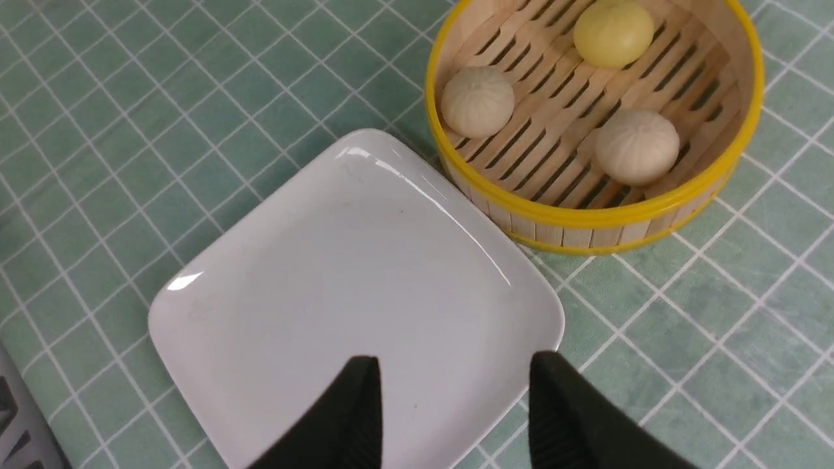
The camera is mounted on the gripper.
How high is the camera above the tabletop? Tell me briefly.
The lens's height over the tabletop is 413 millimeters.
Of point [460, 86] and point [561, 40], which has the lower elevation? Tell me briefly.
Of point [460, 86] and point [561, 40], point [561, 40] is lower.
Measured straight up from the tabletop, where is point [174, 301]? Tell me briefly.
Measured up from the tabletop, point [174, 301] is at 24 millimeters.
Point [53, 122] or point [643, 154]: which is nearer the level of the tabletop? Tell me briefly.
The one that's lower is point [53, 122].
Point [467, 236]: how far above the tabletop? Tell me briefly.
Relative to the tabletop, the height of point [467, 236] is 18 millimeters.
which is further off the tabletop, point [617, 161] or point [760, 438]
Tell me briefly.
The one that's higher is point [617, 161].
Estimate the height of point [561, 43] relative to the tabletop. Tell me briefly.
Point [561, 43] is 35 millimeters above the tabletop.
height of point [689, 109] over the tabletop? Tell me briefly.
Measured up from the tabletop, point [689, 109] is at 36 millimeters.
